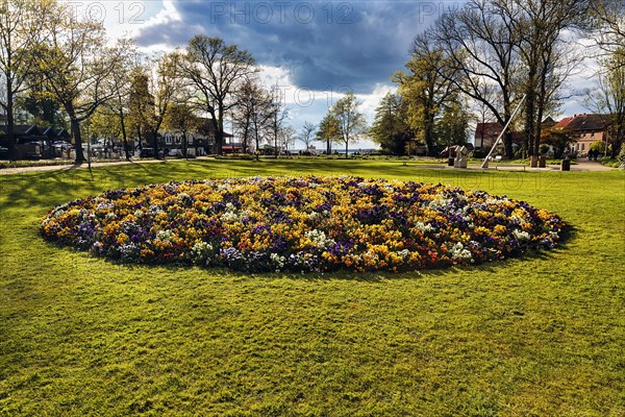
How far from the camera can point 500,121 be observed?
4488 cm

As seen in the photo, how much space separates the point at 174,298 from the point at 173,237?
248 centimetres

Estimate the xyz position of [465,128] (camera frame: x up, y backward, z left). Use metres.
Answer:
(16.38, -76.50, -31.36)

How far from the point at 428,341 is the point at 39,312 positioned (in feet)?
16.1

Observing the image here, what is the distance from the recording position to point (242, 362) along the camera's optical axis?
12.6 ft

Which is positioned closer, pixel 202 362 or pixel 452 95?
pixel 202 362

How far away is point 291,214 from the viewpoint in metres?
8.98

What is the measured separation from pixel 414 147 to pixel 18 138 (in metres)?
64.5

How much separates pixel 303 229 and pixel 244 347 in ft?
13.4

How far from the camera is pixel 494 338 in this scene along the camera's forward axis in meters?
4.31

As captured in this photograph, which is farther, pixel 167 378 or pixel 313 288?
pixel 313 288

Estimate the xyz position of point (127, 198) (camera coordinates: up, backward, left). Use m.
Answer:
(0.29, -10.94, 5.43)

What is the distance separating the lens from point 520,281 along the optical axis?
5992 millimetres

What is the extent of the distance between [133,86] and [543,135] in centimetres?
5842

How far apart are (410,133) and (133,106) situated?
162 ft

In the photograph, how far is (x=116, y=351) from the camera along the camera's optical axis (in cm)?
399

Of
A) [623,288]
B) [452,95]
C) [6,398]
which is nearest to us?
[6,398]

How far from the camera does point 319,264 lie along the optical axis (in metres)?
6.50

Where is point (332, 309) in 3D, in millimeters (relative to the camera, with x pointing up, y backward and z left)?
(-1347, -4988, -272)

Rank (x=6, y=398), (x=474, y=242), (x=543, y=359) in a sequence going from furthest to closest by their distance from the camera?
(x=474, y=242), (x=543, y=359), (x=6, y=398)

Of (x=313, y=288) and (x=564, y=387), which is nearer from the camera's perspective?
(x=564, y=387)

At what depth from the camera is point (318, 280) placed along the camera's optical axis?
6.02m

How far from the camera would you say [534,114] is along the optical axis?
44594 millimetres
